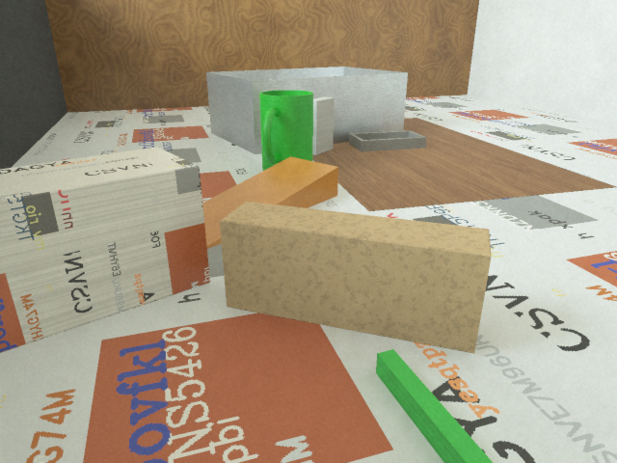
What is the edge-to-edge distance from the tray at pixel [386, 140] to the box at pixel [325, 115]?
~0.037 metres
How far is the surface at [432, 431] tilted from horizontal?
~90°
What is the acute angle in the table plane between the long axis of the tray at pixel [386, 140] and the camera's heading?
~76°
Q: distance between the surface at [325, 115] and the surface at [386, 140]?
~0.102 metres
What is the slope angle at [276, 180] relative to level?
~10°
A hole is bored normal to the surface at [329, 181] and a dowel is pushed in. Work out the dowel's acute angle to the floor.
~0°
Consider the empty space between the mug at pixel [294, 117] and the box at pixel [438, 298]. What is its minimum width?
~0.234 metres
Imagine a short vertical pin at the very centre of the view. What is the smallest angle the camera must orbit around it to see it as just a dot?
~67°
